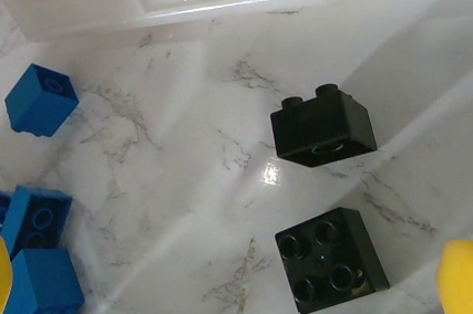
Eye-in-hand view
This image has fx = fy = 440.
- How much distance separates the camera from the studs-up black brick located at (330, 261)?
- Looks like 16.2 cm.
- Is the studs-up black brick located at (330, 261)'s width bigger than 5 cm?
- Nope
